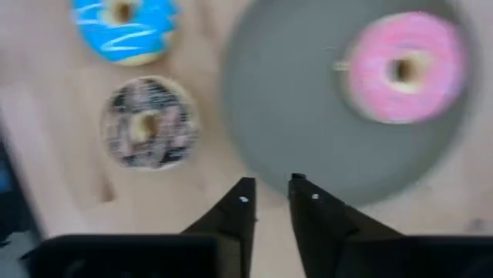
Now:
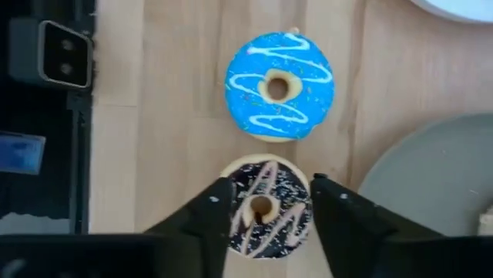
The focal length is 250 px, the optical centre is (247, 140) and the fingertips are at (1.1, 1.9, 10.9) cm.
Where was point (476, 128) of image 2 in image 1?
out of view
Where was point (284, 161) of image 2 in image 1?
[152, 75]
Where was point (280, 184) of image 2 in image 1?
[150, 95]
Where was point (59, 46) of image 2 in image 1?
out of view
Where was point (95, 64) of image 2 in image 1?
out of view
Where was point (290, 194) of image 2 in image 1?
[161, 101]
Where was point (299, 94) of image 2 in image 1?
[138, 10]
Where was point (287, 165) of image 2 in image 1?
[154, 78]
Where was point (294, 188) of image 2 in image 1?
[163, 94]
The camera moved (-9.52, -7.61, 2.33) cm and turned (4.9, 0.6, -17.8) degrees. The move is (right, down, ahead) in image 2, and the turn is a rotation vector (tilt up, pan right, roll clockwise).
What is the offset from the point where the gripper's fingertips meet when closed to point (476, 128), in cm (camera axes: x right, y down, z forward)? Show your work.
Match in image 1: out of view, so can't triangulate
Estimated depth ≈ 19.3 cm
Right of the camera ≈ 17.9 cm
Down from the camera ≈ -0.9 cm
Offset = (right, down, depth) − fingertips = (17.9, -0.9, 19.3) − (1.1, 1.9, 10.9) = (16.8, -2.8, 8.4) cm
Is that point where the fingertips would close? no
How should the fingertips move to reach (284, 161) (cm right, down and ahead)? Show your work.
Match in image 1: (152, 75)
Lens distortion: small
Corrected for the turn = (152, 75) rotated by (-4.9, -0.6, 17.8) degrees = (172, 71)
Disparity in x = 172 − 284 = -112 px
Pixels from centre = 172 − 247 = -75 px
Depth = (focal length × move right − pixels from centre × move ahead) ÷ disparity = (250 × (-9.52) − (-75) × 2.33) ÷ (-112) = (-2380 − (-174.75)) ÷ (-112) = -2205.25 ÷ (-112) = 19.7 cm
Right of the camera = (x − centre x) × depth ÷ focal length = (284 − 247) × 19.7 ÷ 250 = 2.9 cm
Down from the camera = (y − centre y) × depth ÷ focal length = (161 − 140) × 19.7 ÷ 250 = 1.7 cm
Offset = (right, down, depth) − fingertips = (2.9, 1.7, 19.7) − (1.1, 1.9, 10.9) = (1.8, -0.2, 8.8) cm
Is that point where the fingertips would close? no
